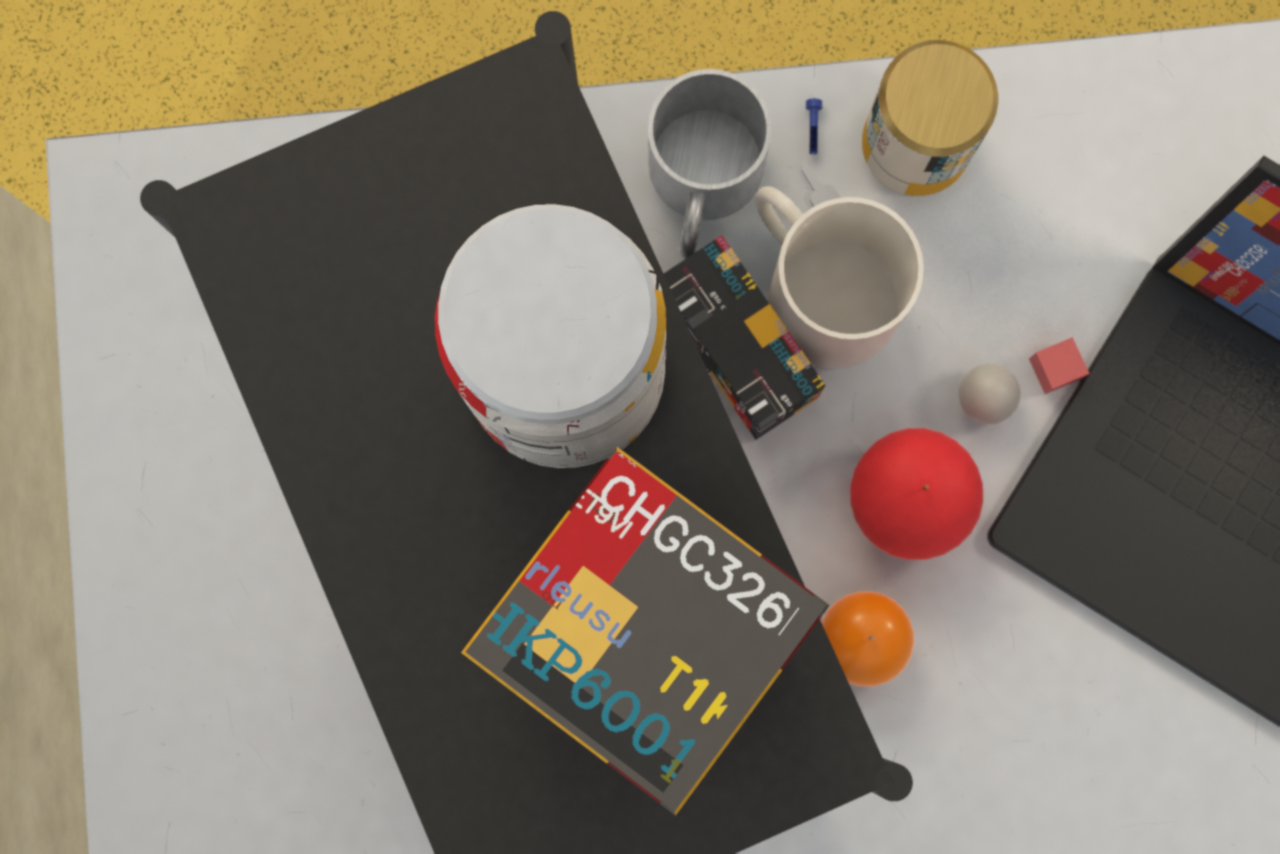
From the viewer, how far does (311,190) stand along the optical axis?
2.488 ft

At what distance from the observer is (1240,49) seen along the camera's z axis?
52.26 inches

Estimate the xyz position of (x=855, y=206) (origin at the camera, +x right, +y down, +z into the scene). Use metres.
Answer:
(0.132, -0.136, 1.210)

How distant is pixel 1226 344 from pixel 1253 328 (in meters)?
0.021

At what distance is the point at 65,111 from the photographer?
2.010 metres

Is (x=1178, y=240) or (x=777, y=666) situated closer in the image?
(x=777, y=666)

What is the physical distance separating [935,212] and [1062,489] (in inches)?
7.98

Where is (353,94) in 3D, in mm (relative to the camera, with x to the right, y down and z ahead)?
(-293, -340, 2009)

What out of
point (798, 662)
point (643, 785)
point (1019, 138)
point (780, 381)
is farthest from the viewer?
point (1019, 138)

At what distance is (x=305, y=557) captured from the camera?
1290 millimetres

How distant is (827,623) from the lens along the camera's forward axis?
4.071ft

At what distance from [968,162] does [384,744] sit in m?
0.534

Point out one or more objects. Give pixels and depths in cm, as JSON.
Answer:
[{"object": "bolt", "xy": [813, 125], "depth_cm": 131.4}, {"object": "mug", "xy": [841, 275], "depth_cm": 130.6}]

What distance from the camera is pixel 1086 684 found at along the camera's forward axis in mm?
1275

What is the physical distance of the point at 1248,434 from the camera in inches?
50.45

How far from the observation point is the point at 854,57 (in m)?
2.010

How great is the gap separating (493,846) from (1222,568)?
697 mm
